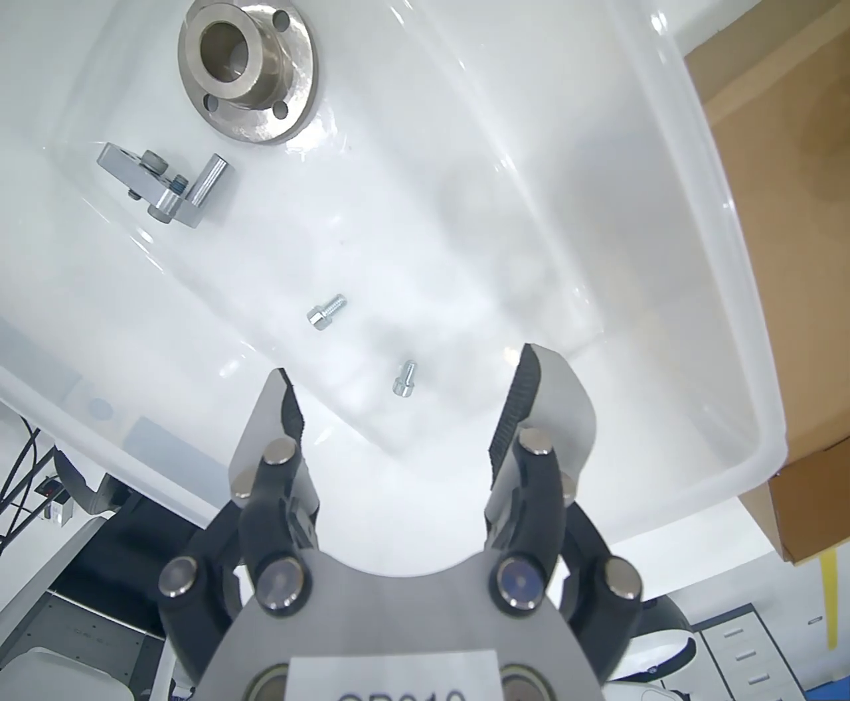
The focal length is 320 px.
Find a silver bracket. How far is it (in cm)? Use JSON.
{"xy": [169, 200], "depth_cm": 13.5}
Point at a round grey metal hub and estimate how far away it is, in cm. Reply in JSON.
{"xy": [246, 59], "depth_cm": 12.0}
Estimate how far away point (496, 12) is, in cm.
11.4
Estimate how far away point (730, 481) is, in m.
0.12
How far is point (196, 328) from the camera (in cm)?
19.2
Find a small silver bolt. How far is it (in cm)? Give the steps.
Location: (320, 314)
Edge pixels: (312, 325), (342, 295)
Apparent span = √((342 − 312)² + (325 − 295)²) = 42 px
True span ≈ 2.4 cm
Depth = focal length × true span / apparent span = 320 × 2.4 / 42 = 18.3 cm
